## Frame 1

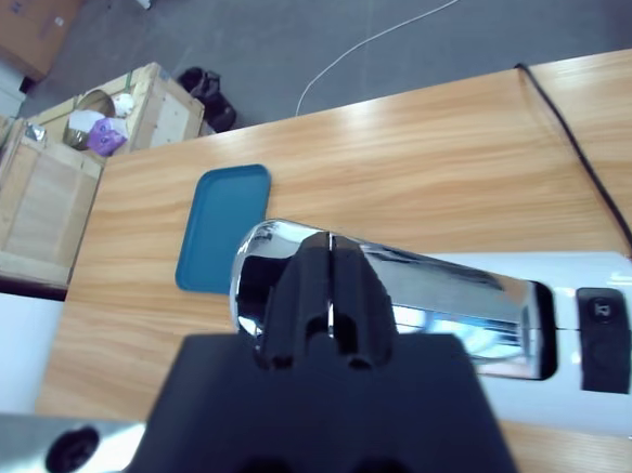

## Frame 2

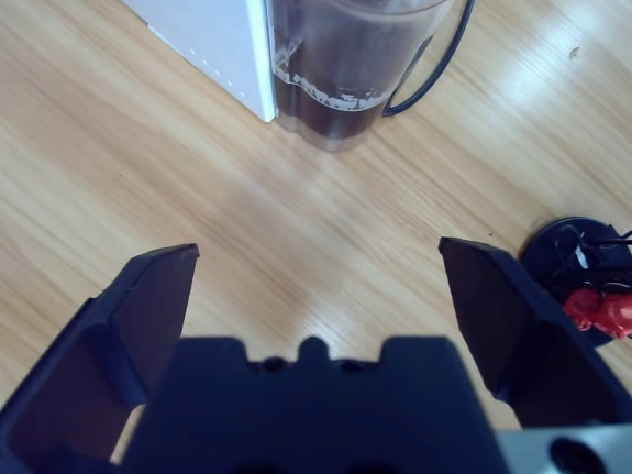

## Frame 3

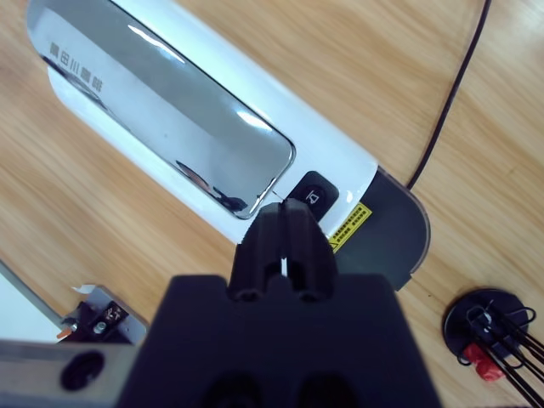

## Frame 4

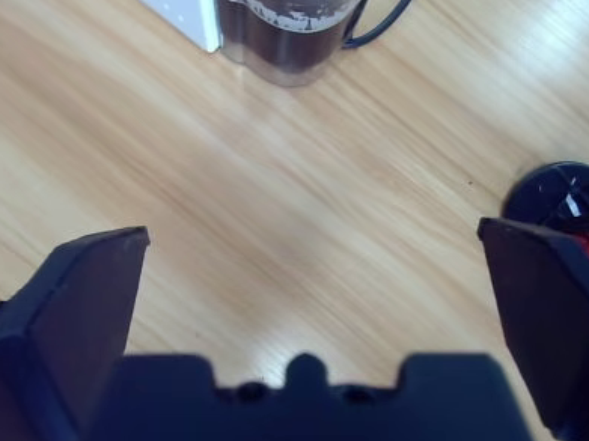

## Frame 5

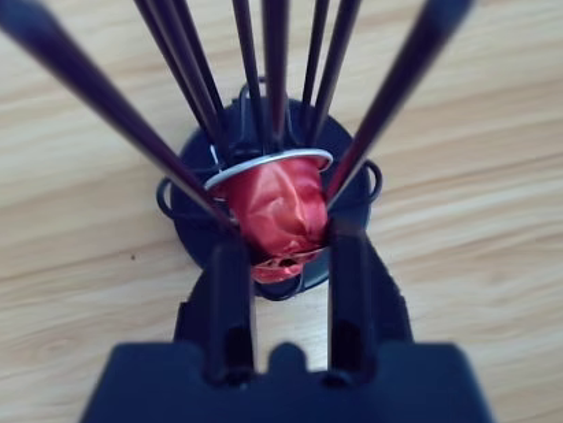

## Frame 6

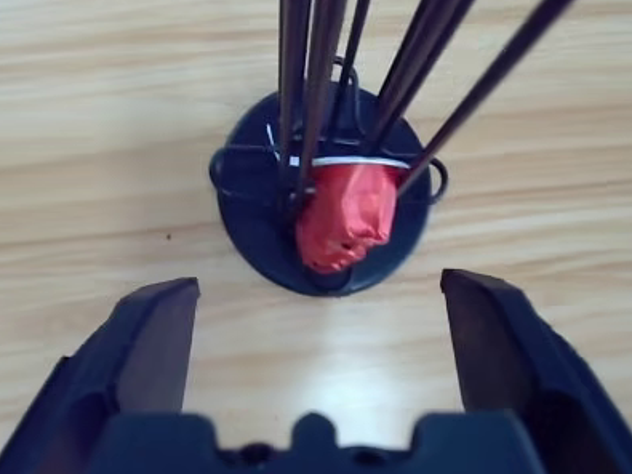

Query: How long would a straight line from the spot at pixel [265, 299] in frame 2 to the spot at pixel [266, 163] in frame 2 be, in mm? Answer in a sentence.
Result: The spot at pixel [265, 299] in frame 2 and the spot at pixel [266, 163] in frame 2 are 109 millimetres apart.
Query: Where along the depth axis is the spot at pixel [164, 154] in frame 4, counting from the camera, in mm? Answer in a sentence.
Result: In camera coordinates, the spot at pixel [164, 154] in frame 4 has a depth of 304 millimetres.
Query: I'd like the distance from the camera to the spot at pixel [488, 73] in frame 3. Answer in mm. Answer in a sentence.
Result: Measured from the camera, the spot at pixel [488, 73] in frame 3 is 300 millimetres away.
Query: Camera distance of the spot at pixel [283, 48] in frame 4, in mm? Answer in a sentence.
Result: From the lens, the spot at pixel [283, 48] in frame 4 is about 276 millimetres away.
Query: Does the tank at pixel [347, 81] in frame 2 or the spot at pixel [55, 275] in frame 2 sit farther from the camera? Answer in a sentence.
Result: Comparing the spot at pixel [55, 275] in frame 2 and the tank at pixel [347, 81] in frame 2, the more distant object is the spot at pixel [55, 275] in frame 2.
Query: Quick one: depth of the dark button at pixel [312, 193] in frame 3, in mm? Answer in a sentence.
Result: The depth of the dark button at pixel [312, 193] in frame 3 is 134 millimetres.
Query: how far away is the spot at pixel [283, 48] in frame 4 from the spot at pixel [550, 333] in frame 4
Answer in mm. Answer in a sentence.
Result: The distance from the spot at pixel [550, 333] in frame 4 to the spot at pixel [283, 48] in frame 4 is 232 millimetres.
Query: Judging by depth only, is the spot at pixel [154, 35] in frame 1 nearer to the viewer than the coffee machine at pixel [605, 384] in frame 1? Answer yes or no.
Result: No
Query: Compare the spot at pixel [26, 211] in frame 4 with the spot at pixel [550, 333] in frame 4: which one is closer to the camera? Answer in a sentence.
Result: Between the spot at pixel [550, 333] in frame 4 and the spot at pixel [26, 211] in frame 4, the nearer to the camera turns out to be the spot at pixel [550, 333] in frame 4.
